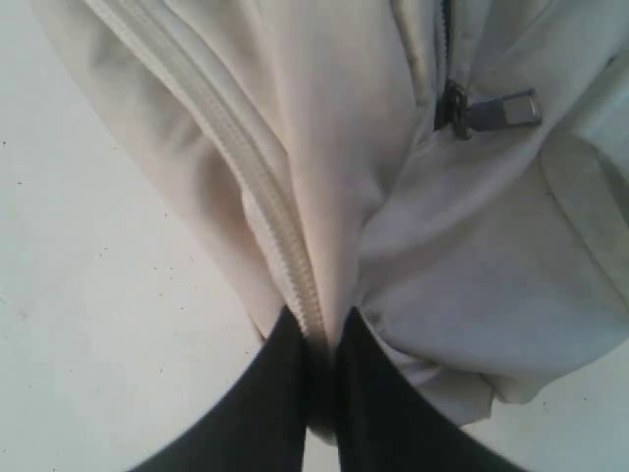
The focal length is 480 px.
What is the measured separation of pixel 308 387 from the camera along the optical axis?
81mm

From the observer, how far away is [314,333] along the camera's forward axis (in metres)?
0.100

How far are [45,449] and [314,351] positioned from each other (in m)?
0.215

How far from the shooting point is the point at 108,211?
0.861 ft

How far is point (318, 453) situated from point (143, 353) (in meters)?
0.102

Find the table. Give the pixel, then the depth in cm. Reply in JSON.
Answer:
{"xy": [89, 325], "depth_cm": 25.2}

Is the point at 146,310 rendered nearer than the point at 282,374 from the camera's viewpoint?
No

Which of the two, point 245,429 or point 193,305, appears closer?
point 245,429

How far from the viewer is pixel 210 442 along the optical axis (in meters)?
0.065

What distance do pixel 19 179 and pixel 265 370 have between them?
0.782ft

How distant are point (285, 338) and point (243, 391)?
19 mm

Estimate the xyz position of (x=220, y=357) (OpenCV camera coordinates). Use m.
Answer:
(-0.047, 0.074, 0.249)

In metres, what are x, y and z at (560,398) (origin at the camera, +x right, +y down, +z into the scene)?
(0.124, 0.093, 0.245)

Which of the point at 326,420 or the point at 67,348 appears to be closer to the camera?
the point at 326,420

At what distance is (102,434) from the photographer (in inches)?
9.57

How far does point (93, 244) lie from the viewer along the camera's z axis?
25.9cm

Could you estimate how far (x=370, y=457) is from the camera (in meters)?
0.062

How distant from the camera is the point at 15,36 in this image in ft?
0.917
